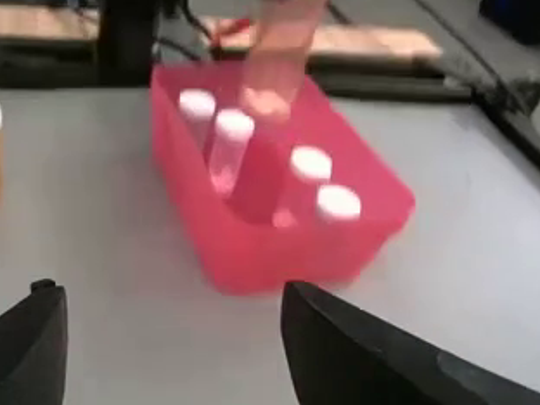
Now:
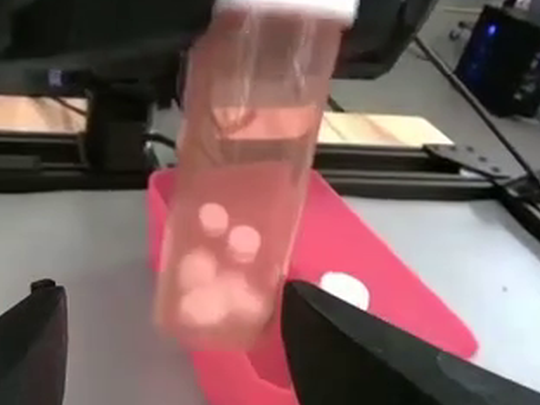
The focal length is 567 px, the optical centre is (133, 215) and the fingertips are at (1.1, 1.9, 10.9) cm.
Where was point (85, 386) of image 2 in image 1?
[95, 255]
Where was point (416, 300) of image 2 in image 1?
[383, 186]
